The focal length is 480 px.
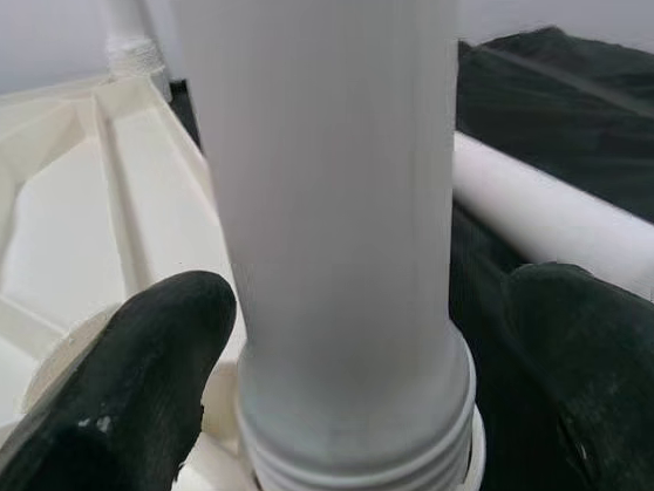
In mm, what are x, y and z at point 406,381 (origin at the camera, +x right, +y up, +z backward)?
(14, -24, -83)

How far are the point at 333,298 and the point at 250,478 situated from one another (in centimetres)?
4.4

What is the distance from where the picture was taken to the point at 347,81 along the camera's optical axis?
6.0cm

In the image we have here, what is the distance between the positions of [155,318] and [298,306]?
22 millimetres

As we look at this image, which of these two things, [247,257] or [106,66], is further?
[106,66]

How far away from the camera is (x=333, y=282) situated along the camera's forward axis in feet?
0.244

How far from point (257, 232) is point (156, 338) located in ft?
0.070

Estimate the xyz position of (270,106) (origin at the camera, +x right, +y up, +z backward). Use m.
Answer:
(-0.007, 0.018, -0.061)

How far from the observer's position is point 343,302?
0.076 m

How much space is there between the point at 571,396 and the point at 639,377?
0.016 m

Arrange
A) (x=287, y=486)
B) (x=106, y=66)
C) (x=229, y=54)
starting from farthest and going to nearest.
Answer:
(x=106, y=66)
(x=287, y=486)
(x=229, y=54)

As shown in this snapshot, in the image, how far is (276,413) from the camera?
87 millimetres

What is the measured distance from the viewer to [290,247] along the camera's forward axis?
0.239ft

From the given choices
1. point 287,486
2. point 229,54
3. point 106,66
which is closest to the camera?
point 229,54

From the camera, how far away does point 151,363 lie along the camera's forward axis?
0.067 metres

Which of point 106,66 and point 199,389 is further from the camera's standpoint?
point 106,66

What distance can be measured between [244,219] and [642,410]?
6.3 cm

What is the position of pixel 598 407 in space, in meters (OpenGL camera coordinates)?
(0.041, -0.024, -0.071)

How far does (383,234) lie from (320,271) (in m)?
0.011

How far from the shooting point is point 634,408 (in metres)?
0.064

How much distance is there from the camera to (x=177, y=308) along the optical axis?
0.075m

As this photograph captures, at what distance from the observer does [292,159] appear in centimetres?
6.4

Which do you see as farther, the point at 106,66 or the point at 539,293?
the point at 106,66
